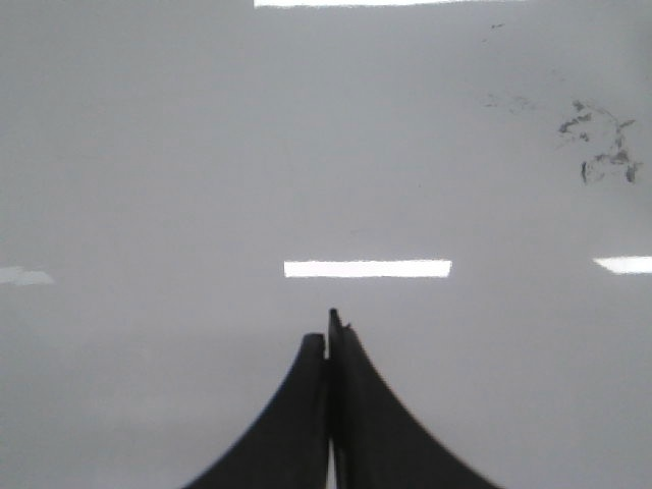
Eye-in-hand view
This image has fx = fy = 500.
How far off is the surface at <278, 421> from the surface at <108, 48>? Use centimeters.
Close to 34.5 cm.

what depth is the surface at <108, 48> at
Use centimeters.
Close to 35.0 cm.

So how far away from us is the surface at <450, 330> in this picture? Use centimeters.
Roughly 32.6 cm.

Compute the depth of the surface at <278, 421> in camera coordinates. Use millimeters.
Estimated at 77 mm.

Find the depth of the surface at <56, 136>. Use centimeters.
34.3 cm or so.

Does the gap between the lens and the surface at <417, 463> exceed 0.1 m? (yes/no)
No.

